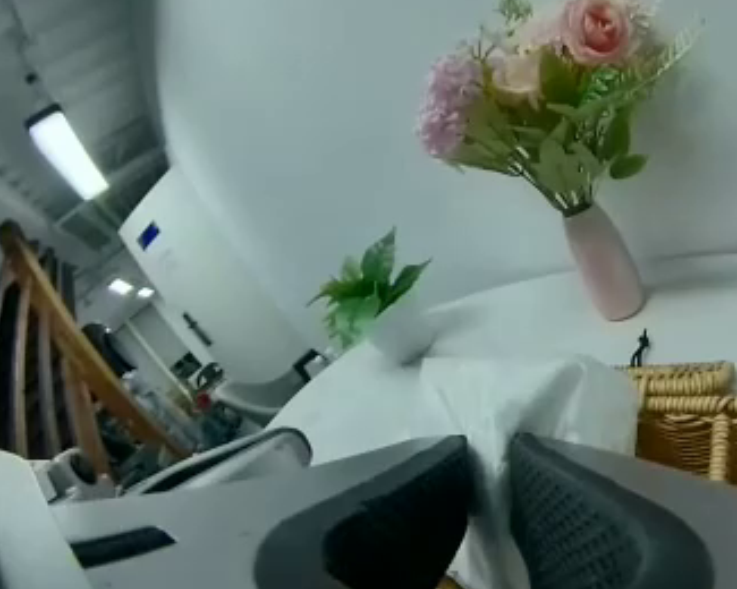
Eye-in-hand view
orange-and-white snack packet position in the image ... no orange-and-white snack packet in this image
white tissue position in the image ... x=518, y=415
